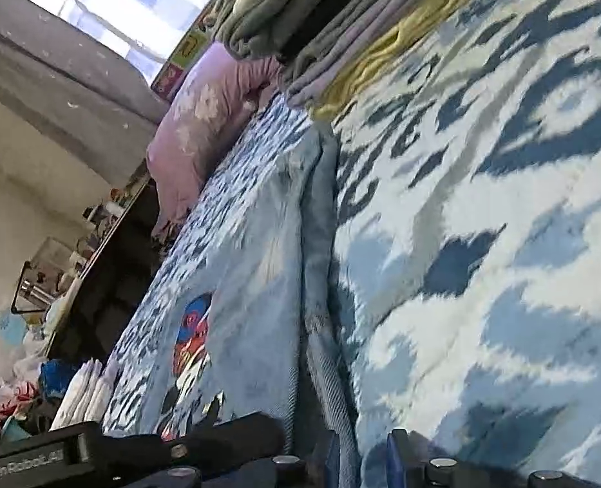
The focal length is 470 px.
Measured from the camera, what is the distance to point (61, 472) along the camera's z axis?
0.426 ft

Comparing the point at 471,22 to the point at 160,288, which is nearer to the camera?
the point at 471,22

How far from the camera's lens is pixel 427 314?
17.0 cm

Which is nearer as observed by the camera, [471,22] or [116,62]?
[471,22]

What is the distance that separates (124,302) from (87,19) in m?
1.375

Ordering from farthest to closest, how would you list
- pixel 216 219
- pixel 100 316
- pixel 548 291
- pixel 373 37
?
pixel 100 316 > pixel 216 219 > pixel 373 37 > pixel 548 291

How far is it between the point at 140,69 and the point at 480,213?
2003 millimetres

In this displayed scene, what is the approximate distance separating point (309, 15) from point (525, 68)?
33.0 centimetres

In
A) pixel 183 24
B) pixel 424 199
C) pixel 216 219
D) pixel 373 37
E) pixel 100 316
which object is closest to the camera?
pixel 424 199

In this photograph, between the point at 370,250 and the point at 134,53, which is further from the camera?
the point at 134,53

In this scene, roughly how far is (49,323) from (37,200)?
1.032m

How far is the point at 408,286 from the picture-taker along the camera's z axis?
191mm

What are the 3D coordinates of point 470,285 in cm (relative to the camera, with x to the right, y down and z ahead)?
(5.9, 1.3, 15.9)

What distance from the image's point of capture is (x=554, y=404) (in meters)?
0.103

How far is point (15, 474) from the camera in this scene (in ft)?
0.419

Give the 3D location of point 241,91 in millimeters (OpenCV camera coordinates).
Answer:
(-177, -443, 1338)

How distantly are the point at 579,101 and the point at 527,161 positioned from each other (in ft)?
0.117

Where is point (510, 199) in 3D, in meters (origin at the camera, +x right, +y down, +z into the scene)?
(0.077, -0.019, 0.167)

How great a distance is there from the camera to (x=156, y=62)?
6.146 feet

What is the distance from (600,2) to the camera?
195 millimetres

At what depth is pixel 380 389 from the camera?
169 millimetres

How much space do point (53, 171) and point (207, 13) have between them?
1117mm

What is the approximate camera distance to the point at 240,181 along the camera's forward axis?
81.2 centimetres
